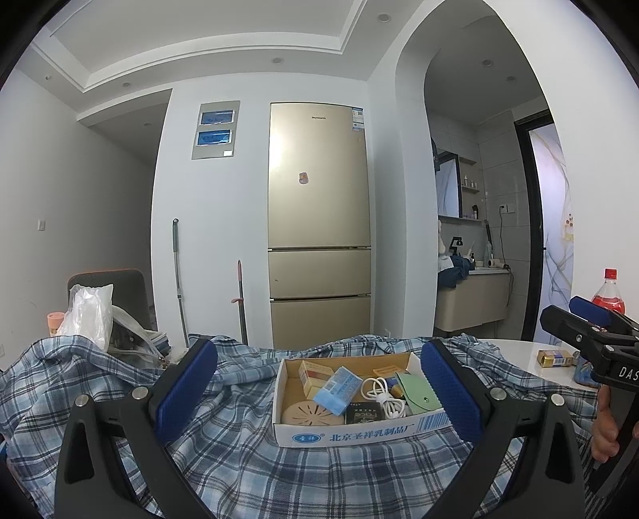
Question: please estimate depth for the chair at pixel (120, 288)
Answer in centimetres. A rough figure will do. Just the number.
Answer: 66

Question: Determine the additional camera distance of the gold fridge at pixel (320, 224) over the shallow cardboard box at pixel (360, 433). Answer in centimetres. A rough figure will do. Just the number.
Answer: 98

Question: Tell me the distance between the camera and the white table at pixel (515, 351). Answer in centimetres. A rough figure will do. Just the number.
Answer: 43

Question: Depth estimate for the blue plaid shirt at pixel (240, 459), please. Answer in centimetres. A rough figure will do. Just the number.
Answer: 20

